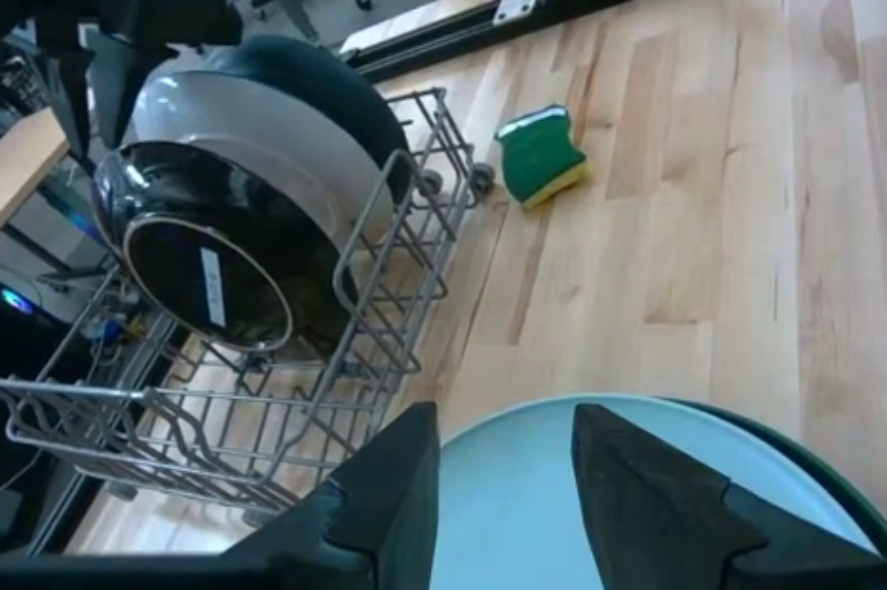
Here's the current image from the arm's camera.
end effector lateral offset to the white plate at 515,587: 2 cm to the right
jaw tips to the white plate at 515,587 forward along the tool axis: 15 cm
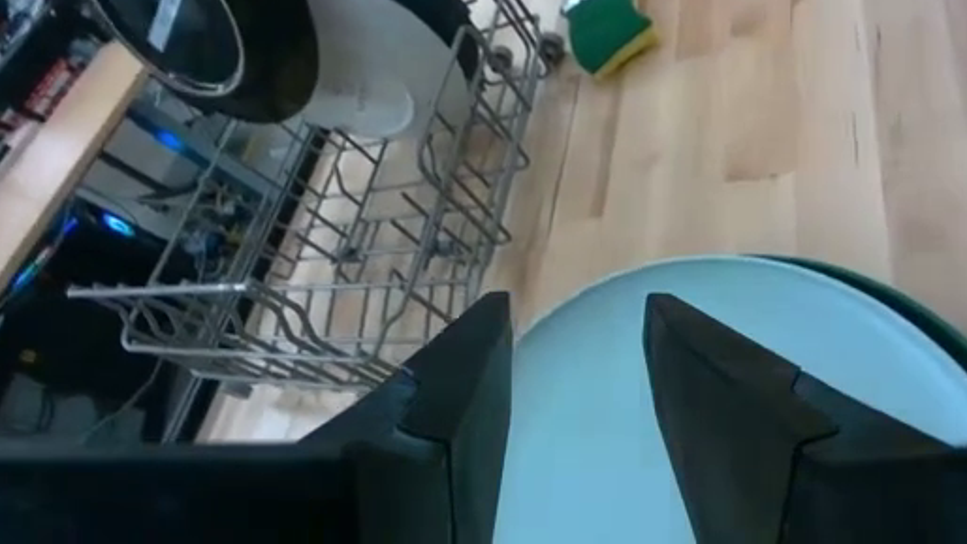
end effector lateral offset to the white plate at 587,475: 2 cm to the right
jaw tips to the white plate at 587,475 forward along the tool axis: 15 cm
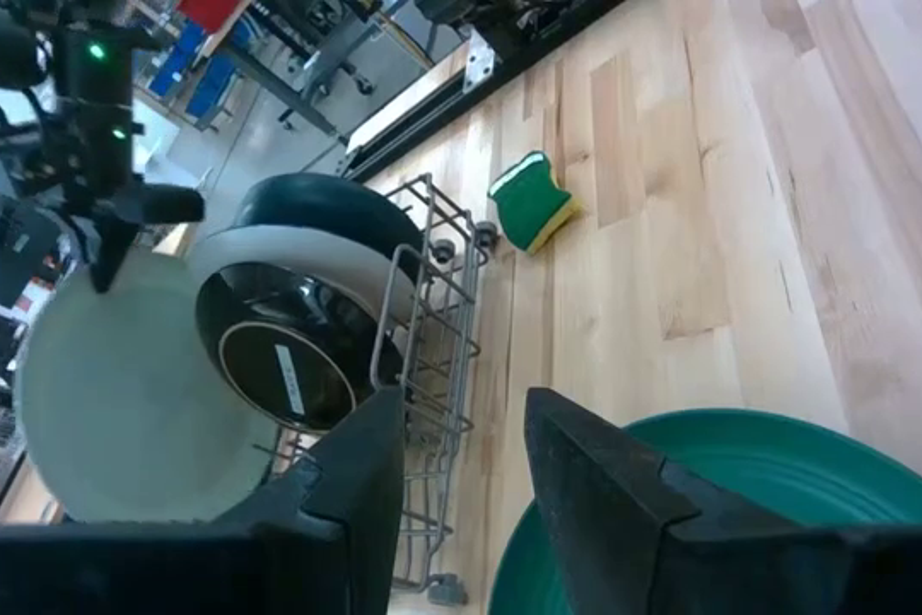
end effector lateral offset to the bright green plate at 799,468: 18 cm to the right
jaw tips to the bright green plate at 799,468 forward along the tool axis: 14 cm
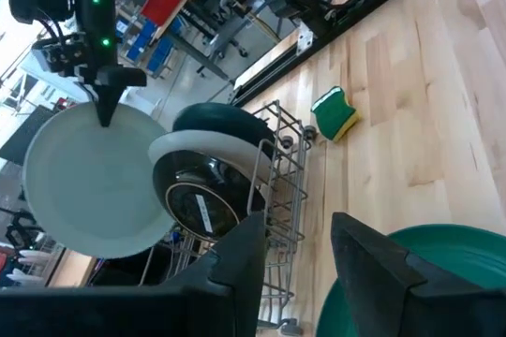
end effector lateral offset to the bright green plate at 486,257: 19 cm to the right
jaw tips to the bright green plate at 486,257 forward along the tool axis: 14 cm
